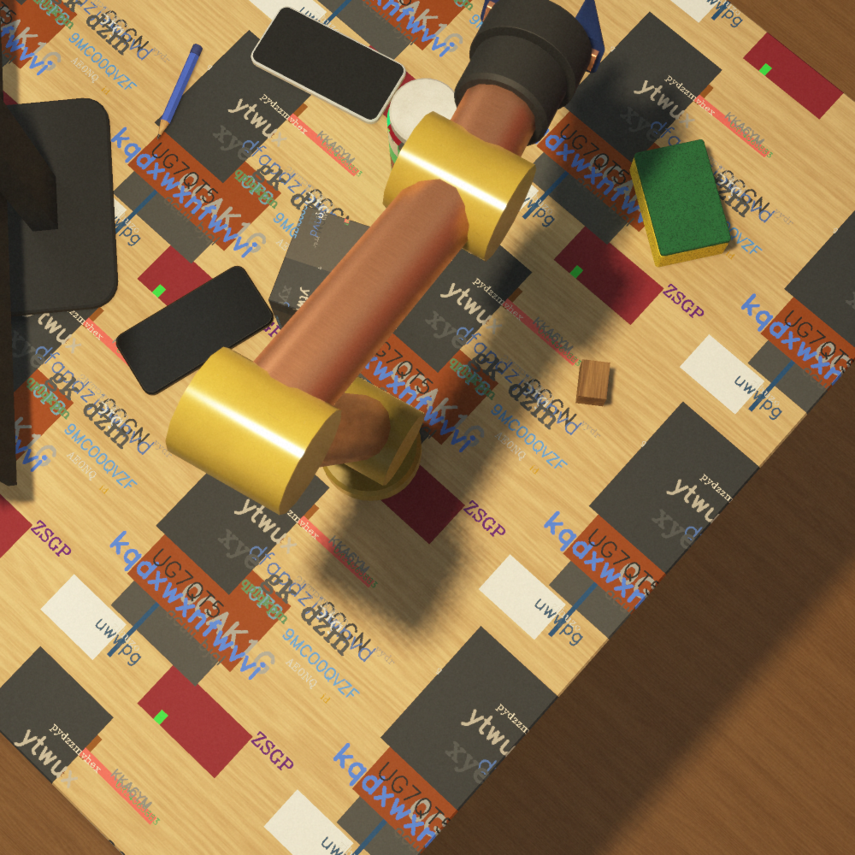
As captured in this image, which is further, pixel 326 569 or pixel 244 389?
pixel 326 569

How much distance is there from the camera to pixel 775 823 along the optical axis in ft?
7.039

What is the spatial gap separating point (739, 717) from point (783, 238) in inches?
40.73

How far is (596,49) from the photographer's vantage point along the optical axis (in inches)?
40.00

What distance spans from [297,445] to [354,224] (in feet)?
1.437

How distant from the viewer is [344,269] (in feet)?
2.917

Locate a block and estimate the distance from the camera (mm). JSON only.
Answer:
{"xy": [592, 382], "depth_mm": 1316}

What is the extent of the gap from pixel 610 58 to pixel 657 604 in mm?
1049

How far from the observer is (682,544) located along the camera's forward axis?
4.308 feet

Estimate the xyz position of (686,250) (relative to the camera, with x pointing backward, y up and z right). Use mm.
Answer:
(-1334, 169, 247)

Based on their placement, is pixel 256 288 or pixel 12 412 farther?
pixel 256 288

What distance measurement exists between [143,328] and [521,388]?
371 millimetres

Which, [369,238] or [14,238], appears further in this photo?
[14,238]

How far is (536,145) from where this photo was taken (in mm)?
1399

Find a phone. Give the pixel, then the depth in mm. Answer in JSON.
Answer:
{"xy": [194, 330], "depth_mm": 1354}

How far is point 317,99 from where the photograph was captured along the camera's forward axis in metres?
1.412

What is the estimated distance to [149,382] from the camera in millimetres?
1343

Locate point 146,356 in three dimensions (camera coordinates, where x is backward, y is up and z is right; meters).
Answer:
(-1.349, 0.069, -0.271)

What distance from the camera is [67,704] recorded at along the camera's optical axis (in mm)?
1288
